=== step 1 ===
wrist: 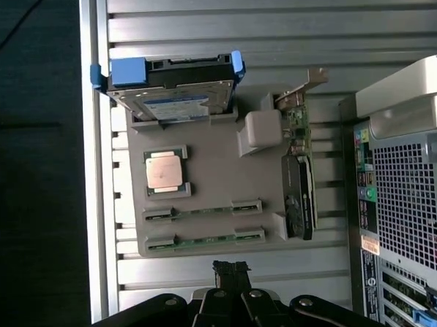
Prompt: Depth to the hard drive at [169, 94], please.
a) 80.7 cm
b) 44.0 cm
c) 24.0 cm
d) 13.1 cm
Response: c

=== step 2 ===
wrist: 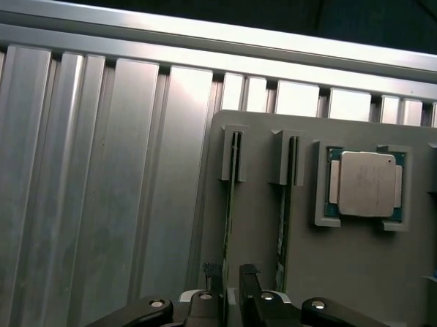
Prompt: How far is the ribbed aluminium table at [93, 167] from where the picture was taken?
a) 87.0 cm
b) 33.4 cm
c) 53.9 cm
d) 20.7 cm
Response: d

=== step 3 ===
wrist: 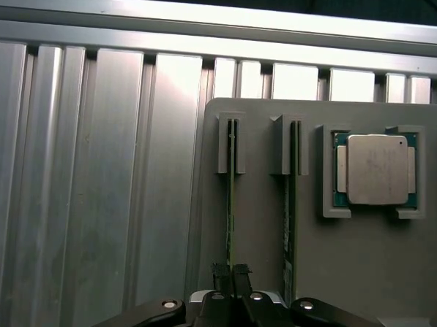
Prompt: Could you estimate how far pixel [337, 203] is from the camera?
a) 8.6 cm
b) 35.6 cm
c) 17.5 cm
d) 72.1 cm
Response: c

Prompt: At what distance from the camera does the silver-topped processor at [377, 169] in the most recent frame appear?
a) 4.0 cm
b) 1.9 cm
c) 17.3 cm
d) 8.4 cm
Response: c

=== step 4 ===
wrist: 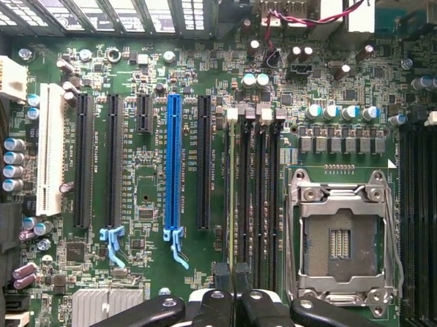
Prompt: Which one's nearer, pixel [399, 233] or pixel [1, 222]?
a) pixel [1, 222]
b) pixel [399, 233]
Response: a

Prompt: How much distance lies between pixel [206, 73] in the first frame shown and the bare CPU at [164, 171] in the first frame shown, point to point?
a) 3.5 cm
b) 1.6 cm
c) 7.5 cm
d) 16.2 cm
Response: d

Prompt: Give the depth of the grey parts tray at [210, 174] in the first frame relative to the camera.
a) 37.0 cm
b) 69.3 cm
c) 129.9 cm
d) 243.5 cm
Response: a

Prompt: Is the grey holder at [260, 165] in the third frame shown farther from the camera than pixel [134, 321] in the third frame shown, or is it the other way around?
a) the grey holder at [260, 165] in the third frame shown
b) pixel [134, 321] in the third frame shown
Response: a

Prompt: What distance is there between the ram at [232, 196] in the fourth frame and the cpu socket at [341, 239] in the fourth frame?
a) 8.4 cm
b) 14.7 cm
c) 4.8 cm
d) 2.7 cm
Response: a

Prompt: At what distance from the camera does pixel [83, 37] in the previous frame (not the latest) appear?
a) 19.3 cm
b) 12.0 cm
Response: a

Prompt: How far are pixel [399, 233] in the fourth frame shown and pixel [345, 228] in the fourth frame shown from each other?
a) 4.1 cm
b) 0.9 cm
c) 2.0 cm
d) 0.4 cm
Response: a

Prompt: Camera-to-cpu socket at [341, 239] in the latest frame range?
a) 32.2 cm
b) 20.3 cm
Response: b

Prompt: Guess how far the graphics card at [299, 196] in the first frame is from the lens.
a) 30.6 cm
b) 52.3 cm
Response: a

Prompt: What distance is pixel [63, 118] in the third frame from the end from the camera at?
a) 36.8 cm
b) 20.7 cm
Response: b

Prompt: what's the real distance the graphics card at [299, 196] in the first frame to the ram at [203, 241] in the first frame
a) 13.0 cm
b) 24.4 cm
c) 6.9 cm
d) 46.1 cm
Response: a

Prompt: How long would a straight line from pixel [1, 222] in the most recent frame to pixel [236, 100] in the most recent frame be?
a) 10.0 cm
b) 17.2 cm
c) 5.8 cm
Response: b

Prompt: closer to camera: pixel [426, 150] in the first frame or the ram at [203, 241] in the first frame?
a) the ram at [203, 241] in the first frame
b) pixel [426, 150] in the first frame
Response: b

